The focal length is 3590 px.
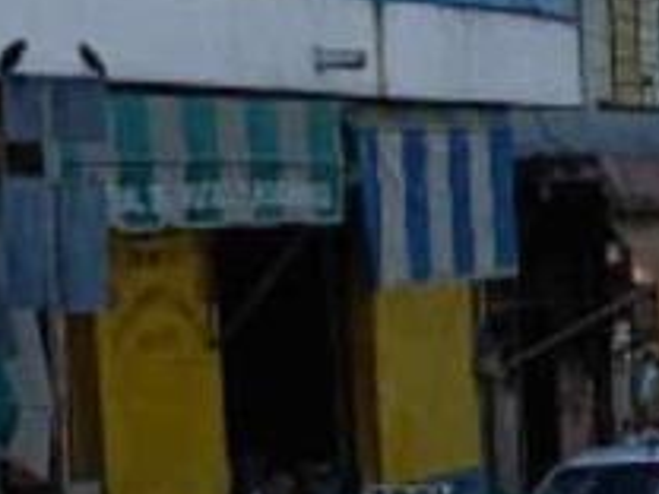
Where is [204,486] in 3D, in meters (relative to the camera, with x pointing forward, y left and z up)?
(22.02, 0.75, -1.45)

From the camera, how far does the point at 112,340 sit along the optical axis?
67.5 ft

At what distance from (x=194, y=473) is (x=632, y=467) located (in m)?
2.72

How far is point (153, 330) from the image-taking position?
21301 mm

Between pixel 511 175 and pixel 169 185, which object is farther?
pixel 511 175

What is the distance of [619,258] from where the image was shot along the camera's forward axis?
29.5 meters

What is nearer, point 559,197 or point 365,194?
point 365,194

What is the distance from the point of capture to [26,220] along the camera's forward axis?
632 inches

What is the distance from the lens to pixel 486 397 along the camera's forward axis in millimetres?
28186

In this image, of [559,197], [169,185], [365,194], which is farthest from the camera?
[559,197]

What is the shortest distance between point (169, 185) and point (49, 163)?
10.1 feet

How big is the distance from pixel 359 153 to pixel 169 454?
2.93m

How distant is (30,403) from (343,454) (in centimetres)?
779

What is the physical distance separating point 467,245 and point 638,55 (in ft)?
25.0

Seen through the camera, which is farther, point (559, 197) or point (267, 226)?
point (559, 197)

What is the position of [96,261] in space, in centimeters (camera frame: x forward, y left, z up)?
(1664, 106, -6)

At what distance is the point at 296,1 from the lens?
2223cm

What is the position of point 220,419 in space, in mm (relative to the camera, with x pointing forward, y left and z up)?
(22403, 671, -1066)

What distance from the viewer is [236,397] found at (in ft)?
81.3

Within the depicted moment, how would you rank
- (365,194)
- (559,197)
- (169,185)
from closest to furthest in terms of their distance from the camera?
(169,185)
(365,194)
(559,197)

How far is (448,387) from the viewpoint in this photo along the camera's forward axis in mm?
26611

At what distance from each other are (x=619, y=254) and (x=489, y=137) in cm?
332

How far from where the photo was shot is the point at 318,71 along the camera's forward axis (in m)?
22.5
